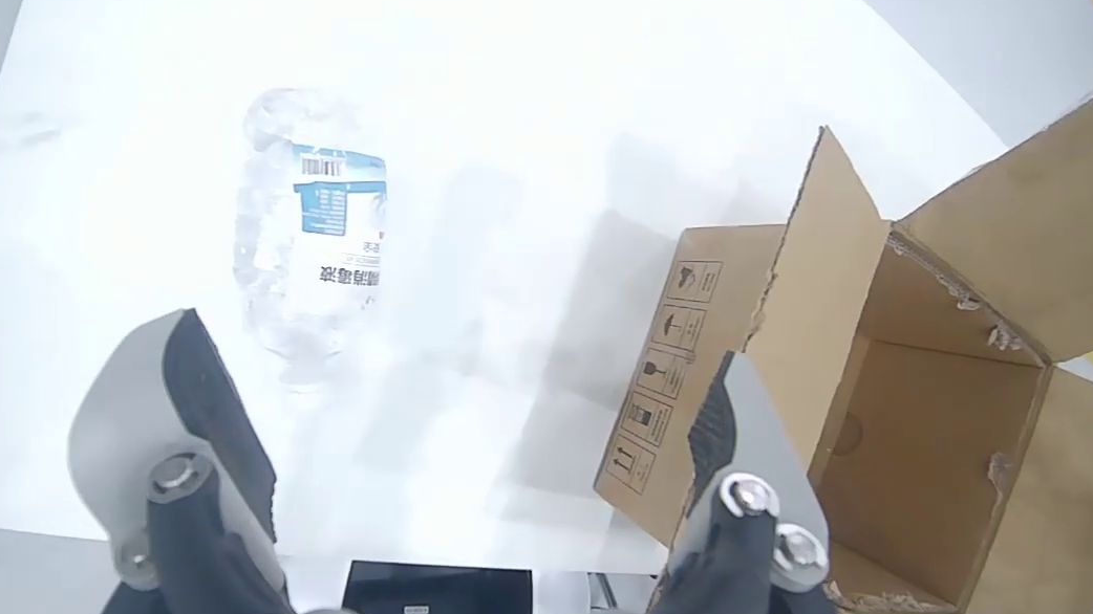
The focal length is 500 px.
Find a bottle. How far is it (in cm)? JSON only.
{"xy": [313, 196], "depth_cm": 25.9}
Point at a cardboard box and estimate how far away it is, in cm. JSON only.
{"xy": [974, 476], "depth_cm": 42.0}
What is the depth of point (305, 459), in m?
0.333
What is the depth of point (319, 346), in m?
0.284
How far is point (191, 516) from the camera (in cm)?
7.4
